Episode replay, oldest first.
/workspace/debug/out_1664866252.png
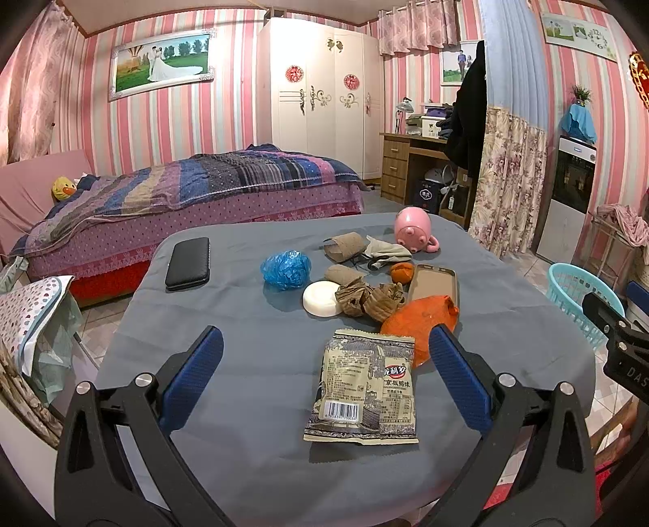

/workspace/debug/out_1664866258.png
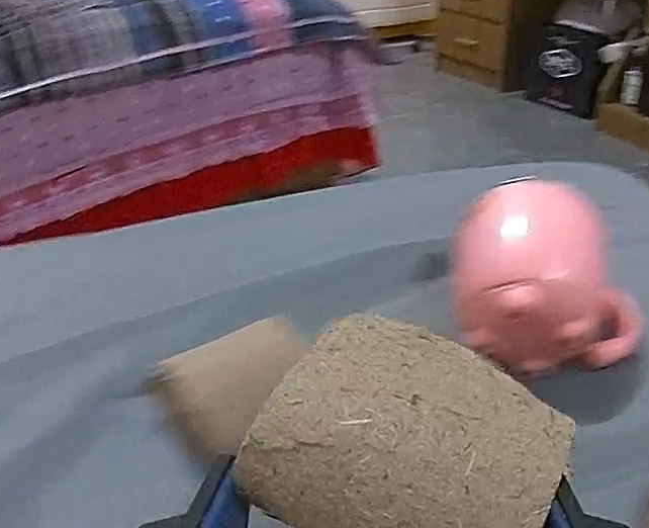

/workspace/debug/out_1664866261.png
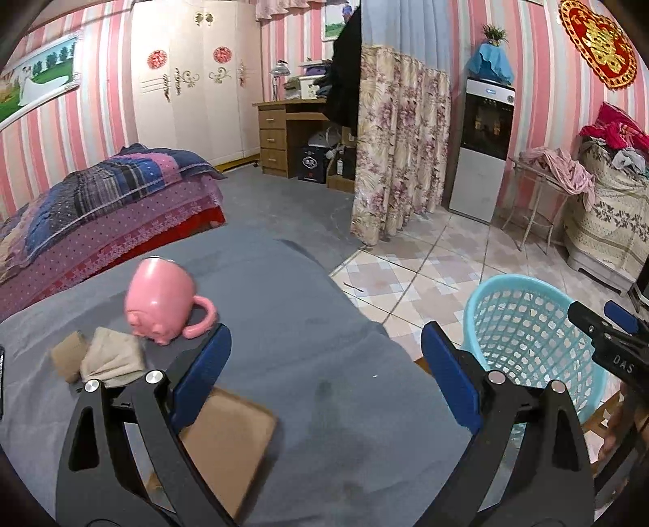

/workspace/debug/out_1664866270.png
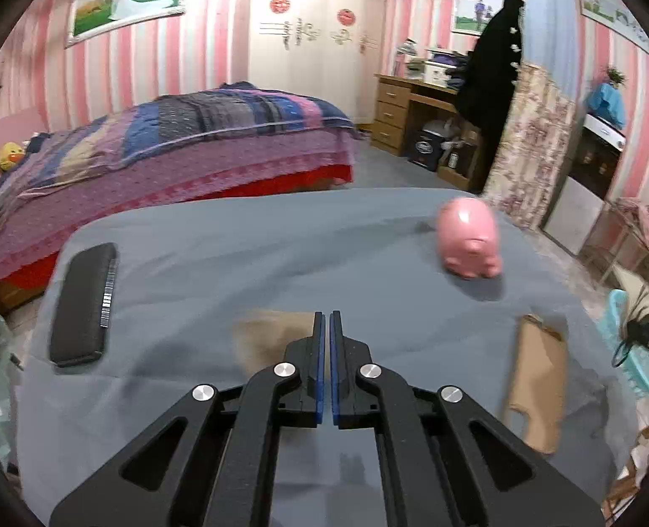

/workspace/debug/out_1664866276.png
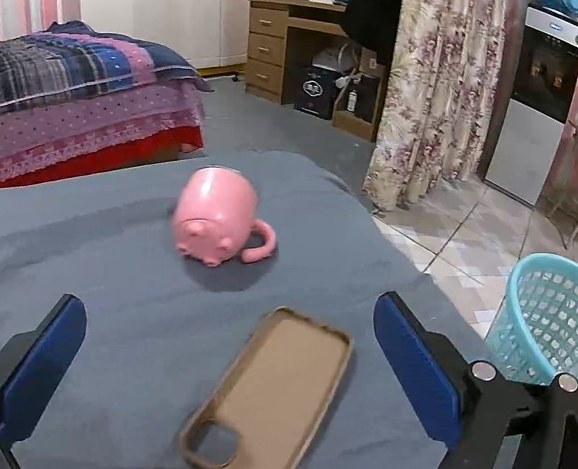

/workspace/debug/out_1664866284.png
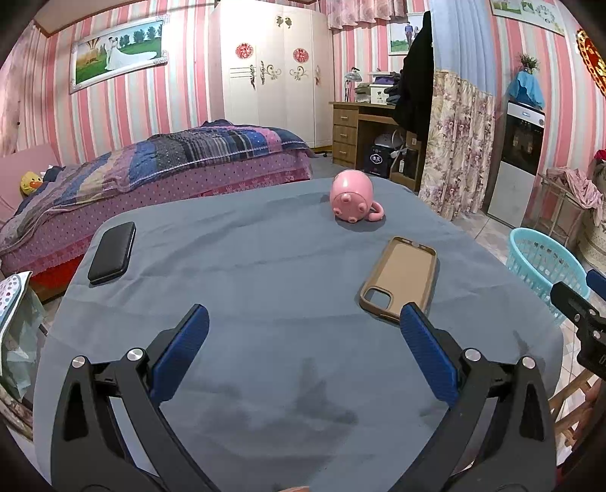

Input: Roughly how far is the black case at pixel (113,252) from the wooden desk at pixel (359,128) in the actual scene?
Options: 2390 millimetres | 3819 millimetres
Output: 2390 millimetres
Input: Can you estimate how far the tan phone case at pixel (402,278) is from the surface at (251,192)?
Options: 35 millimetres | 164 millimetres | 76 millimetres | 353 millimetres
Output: 353 millimetres
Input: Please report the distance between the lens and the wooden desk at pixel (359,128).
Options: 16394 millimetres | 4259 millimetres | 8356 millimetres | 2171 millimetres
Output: 2171 millimetres
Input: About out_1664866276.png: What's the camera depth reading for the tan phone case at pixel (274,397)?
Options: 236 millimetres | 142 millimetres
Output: 236 millimetres
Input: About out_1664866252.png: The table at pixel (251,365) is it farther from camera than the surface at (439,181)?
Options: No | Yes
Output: No
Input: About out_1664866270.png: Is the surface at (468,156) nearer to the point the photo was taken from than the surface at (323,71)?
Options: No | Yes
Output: Yes
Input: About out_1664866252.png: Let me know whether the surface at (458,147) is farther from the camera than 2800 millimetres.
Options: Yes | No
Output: No
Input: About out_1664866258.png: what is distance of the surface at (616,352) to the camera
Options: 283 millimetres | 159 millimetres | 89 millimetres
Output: 283 millimetres
